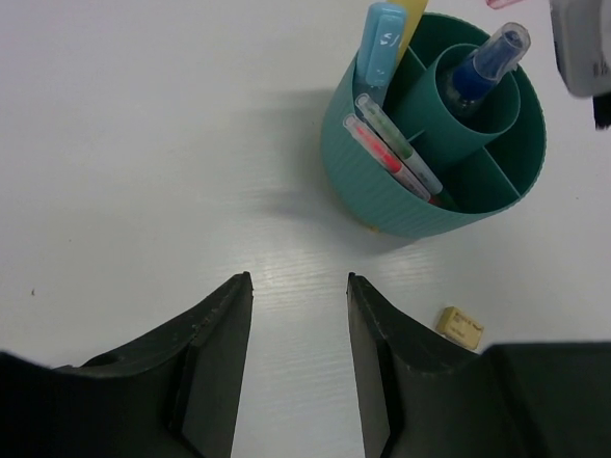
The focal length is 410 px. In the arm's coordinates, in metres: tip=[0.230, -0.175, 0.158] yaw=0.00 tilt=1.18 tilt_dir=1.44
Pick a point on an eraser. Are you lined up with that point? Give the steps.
Eraser: at (456, 326)
Where the gripper would land if lowered vertically: (241, 317)
Error right in the image ≈ 0.167 m
Error up in the image ≈ -0.005 m
Image right, in the arm's axes = (cos(yaw), sin(yaw)) = (cos(0.00), sin(0.00)) = (1.000, 0.000)
Image up, in the arm's axes = (-sin(yaw), cos(yaw)) = (0.000, 1.000)
Move = error right × image right + error up × image up = 0.167 × (1.000, 0.000) + (-0.005) × (0.000, 1.000) = (0.167, -0.005) m
Goal = tip + move = (0.230, -0.175) + (0.167, -0.005) = (0.397, -0.180) m
Length of the move = √(0.167² + (-0.005)²) = 0.167 m
Lined up (within 0.02 m)? 0.167 ≥ 0.02, so no
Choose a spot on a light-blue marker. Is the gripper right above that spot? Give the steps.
Light-blue marker: at (386, 19)
Where the gripper would land if lowered vertically: (241, 317)
Error right in the image ≈ 0.056 m
Error up in the image ≈ 0.157 m
Image right, in the arm's axes = (cos(yaw), sin(yaw)) = (cos(0.00), sin(0.00)) = (1.000, 0.000)
Image up, in the arm's axes = (-sin(yaw), cos(yaw)) = (0.000, 1.000)
Move = error right × image right + error up × image up = 0.056 × (1.000, 0.000) + 0.157 × (0.000, 1.000) = (0.056, 0.157) m
Goal = tip + move = (0.230, -0.175) + (0.056, 0.157) = (0.286, -0.018) m
Length of the move = √(0.056² + 0.157²) = 0.167 m
Lined up (within 0.02 m)? 0.167 ≥ 0.02, so no
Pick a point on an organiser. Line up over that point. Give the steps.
Organiser: at (486, 172)
Where the gripper would land if lowered vertically: (241, 317)
Error right in the image ≈ 0.148 m
Error up in the image ≈ 0.092 m
Image right, in the arm's axes = (cos(yaw), sin(yaw)) = (cos(0.00), sin(0.00)) = (1.000, 0.000)
Image up, in the arm's axes = (-sin(yaw), cos(yaw)) = (0.000, 1.000)
Move = error right × image right + error up × image up = 0.148 × (1.000, 0.000) + 0.092 × (0.000, 1.000) = (0.148, 0.092) m
Goal = tip + move = (0.230, -0.175) + (0.148, 0.092) = (0.378, -0.083) m
Length of the move = √(0.148² + 0.092²) = 0.174 m
Lined up before the move (within 0.02 m)? 0.174 ≥ 0.02, so no
